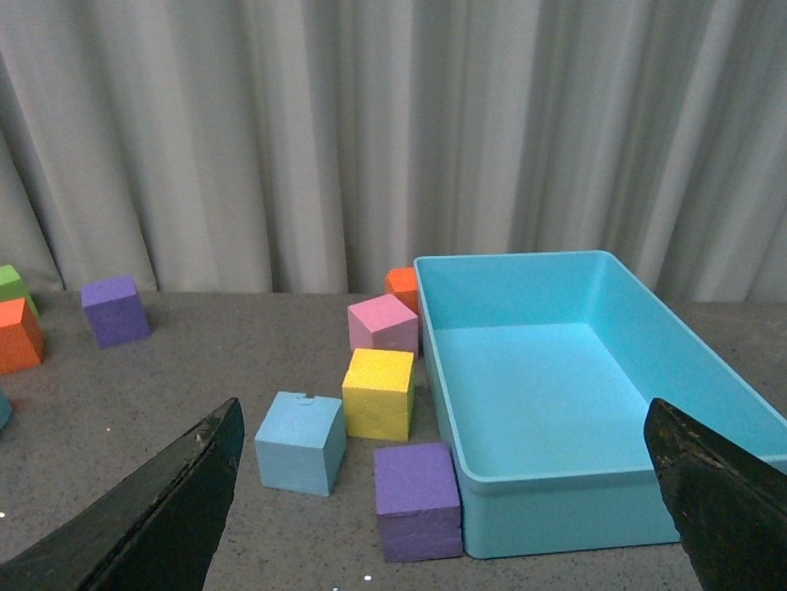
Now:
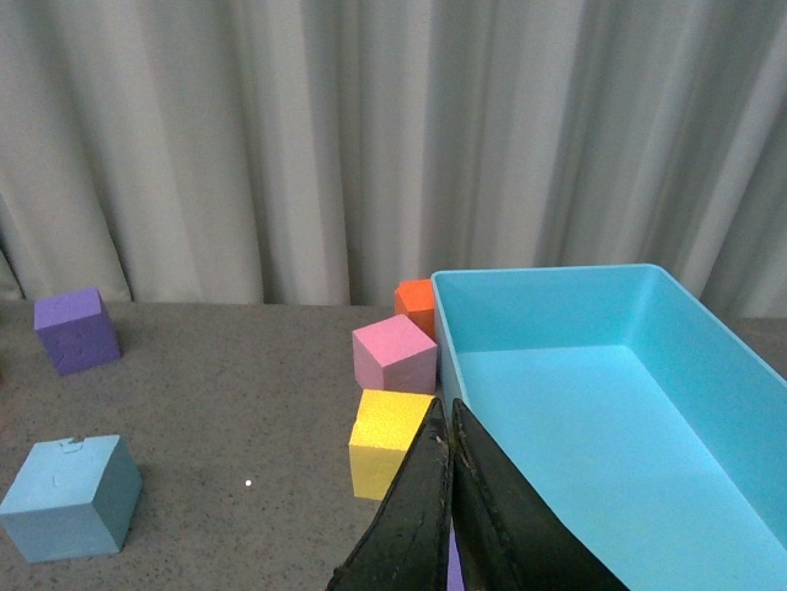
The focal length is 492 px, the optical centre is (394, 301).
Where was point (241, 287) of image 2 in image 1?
[253, 278]
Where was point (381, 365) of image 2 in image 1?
[371, 331]
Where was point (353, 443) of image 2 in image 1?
[345, 385]
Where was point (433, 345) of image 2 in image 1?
[415, 316]
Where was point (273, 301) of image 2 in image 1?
[280, 290]
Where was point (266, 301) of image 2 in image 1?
[274, 290]
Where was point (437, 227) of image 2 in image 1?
[422, 223]
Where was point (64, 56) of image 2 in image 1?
[109, 81]
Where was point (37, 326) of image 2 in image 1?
[84, 304]
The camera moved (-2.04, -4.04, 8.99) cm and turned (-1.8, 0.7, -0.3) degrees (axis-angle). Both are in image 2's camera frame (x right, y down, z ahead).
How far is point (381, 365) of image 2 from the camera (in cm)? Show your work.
In image 1: (371, 331)
Lens distortion: small
Corrected for the turn = (371, 331) rotated by (1.8, -0.7, 0.3) degrees = (365, 315)
Shift in y = 315 - 365 = -50 px
Pixels from centre = 315 - 301 = 14 px
Depth = (focal length * move down - pixels from centre * move ahead) / shift = (492 * (-4.04) - 14 * 8.99) / (-50) = (-1987.68 - 125.86) / (-50) = -2113.54 / (-50) = 42.3 cm
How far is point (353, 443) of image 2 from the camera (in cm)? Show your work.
In image 1: (345, 385)
Lens distortion: small
Corrected for the turn = (345, 385) rotated by (1.8, -0.7, 0.3) degrees = (339, 369)
Shift in y = 369 - 443 = -74 px
Pixels from centre = 369 - 301 = 68 px
Depth = (focal length * move down - pixels from centre * move ahead) / shift = (492 * (-4.04) - 68 * 8.99) / (-74) = (-1987.68 - 611.32) / (-74) = -2599 / (-74) = 35.1 cm
